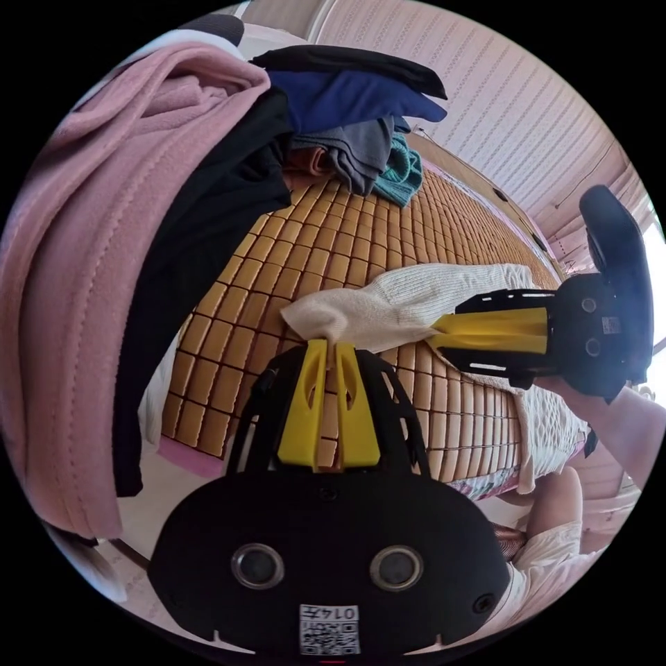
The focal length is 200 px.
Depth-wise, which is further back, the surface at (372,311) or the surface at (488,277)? surface at (488,277)
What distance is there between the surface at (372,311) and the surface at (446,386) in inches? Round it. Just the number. 6
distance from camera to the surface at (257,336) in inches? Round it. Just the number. 9
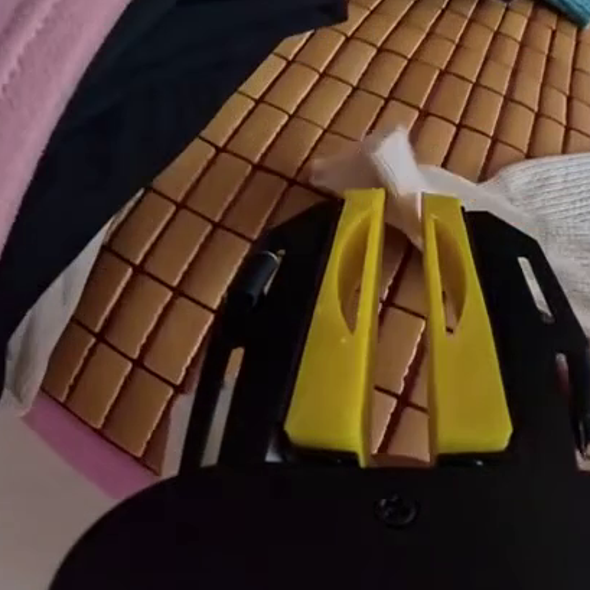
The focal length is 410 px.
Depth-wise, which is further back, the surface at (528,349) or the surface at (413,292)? surface at (413,292)
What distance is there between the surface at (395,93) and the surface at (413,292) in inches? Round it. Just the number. 6
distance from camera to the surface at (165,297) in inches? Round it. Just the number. 10
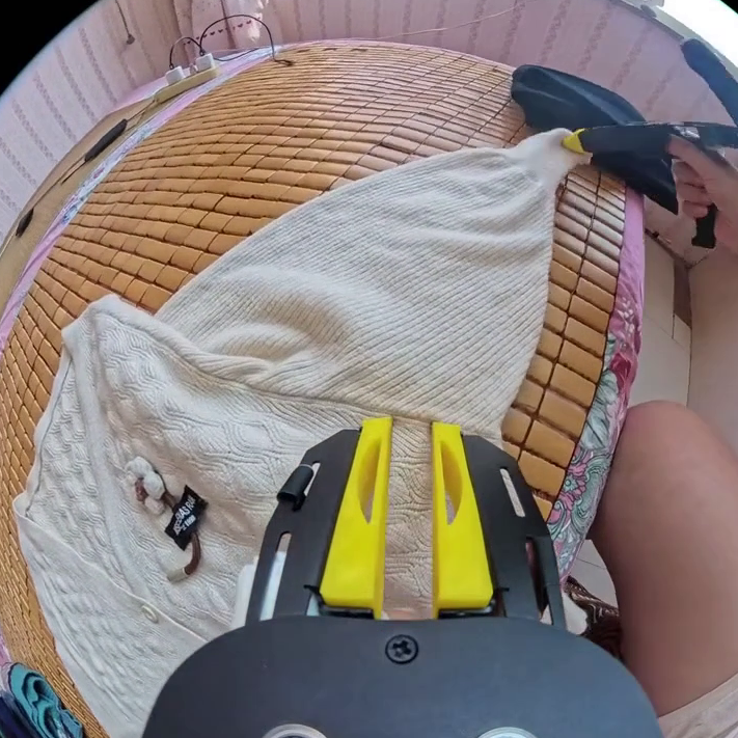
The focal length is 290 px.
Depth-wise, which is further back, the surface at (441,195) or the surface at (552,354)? surface at (441,195)
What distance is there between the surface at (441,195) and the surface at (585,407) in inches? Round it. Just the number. 10
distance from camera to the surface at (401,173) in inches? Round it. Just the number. 11
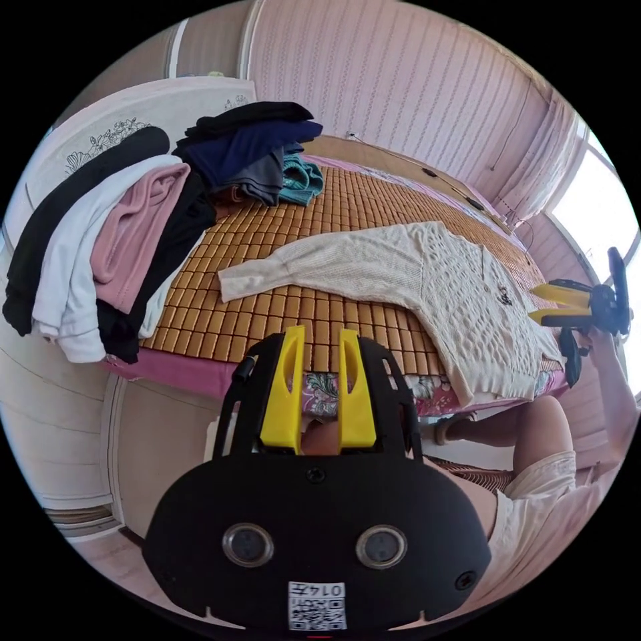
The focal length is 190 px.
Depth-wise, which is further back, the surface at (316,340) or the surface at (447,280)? surface at (447,280)
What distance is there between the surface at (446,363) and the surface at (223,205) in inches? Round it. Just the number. 26
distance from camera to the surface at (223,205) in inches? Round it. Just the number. 16
